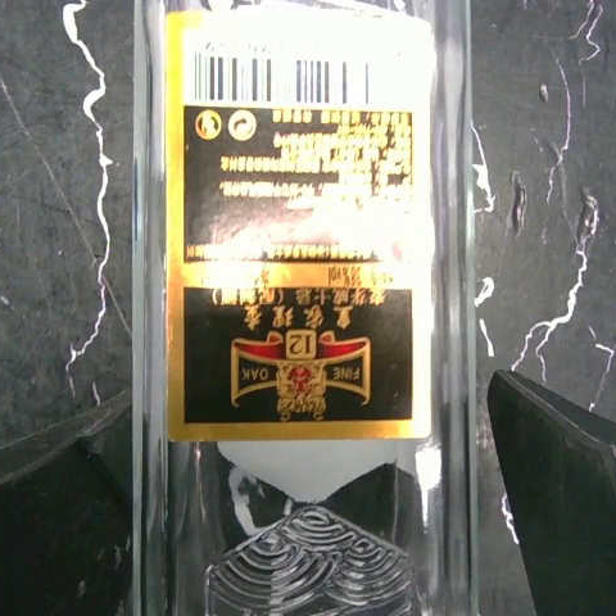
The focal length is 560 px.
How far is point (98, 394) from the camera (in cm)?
15.5
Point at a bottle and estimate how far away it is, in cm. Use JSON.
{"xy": [307, 268], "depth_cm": 12.7}
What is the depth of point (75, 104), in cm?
15.1
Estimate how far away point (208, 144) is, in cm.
12.6
